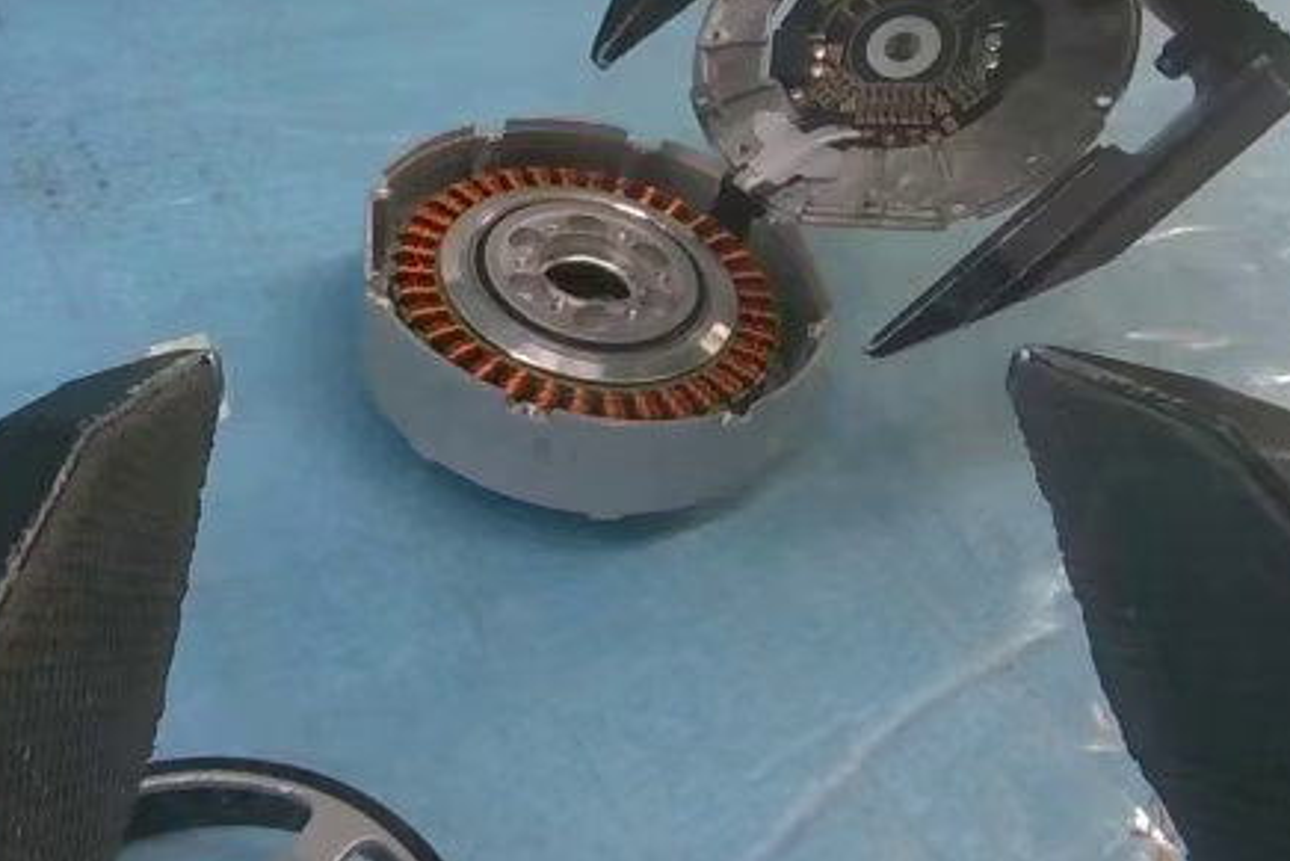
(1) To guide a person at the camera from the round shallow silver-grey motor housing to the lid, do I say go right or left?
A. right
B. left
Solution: A
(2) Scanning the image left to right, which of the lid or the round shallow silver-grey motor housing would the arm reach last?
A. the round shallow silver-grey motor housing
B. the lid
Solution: B
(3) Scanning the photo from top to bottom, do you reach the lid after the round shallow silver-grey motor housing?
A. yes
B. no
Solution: B
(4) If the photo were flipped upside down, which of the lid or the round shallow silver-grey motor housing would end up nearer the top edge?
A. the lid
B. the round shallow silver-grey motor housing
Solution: B
